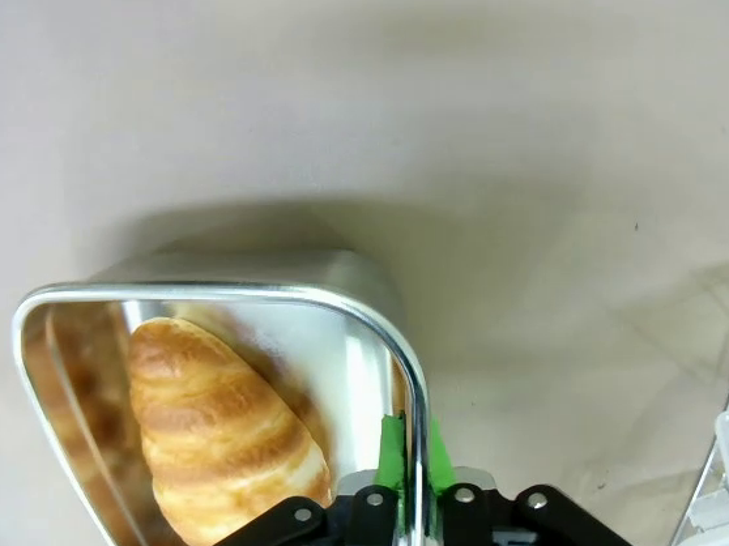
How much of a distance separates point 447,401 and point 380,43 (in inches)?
5.06

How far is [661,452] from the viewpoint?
0.574 feet

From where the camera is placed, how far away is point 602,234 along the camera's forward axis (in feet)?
0.478

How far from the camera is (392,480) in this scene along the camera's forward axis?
107mm

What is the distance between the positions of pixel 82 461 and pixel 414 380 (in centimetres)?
11.6

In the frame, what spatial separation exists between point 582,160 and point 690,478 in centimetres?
17.1

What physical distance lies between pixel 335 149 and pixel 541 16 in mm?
78

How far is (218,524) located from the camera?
13.7cm

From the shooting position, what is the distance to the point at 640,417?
0.555 ft

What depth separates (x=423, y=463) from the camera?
11.4 cm

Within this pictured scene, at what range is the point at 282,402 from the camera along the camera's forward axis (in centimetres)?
15.5

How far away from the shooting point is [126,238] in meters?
0.163

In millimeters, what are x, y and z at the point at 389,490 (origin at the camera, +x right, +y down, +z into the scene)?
(6, 50, 100)

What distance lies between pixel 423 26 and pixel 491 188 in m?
0.055

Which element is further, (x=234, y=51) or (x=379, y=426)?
(x=379, y=426)

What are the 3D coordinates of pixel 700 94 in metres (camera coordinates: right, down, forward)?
(0.114, -0.063, 0.124)

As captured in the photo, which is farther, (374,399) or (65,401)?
(374,399)

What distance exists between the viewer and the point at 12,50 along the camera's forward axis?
5.48 inches

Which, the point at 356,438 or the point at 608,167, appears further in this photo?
the point at 356,438

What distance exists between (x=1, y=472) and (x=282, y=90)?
0.303 m

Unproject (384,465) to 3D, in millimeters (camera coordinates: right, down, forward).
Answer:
(5, 49, 113)
